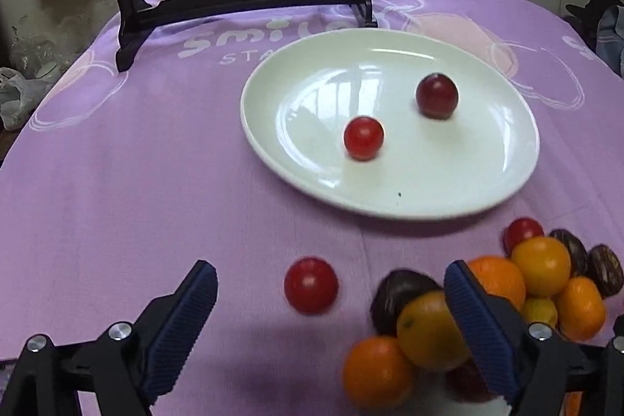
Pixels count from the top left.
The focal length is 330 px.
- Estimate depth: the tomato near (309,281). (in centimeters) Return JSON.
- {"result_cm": 16.7}
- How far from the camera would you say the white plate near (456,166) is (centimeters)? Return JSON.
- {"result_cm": 24.6}
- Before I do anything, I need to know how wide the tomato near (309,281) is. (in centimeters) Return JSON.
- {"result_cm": 2.9}
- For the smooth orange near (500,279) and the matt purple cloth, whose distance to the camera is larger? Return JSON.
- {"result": "matt purple cloth"}
